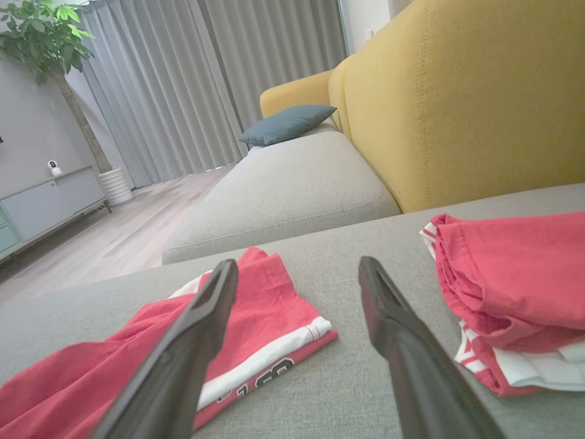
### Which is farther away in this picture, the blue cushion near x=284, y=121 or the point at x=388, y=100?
The blue cushion near x=284, y=121 is the farther one.

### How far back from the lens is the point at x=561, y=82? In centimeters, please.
45.4 cm, roughly.

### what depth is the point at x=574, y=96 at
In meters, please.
I'd say 0.460 m.

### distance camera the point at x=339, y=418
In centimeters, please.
Approximately 17.8 cm.

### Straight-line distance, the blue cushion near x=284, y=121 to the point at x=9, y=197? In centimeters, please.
Close to 199.5 cm.

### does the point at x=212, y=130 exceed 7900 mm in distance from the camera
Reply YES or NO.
NO

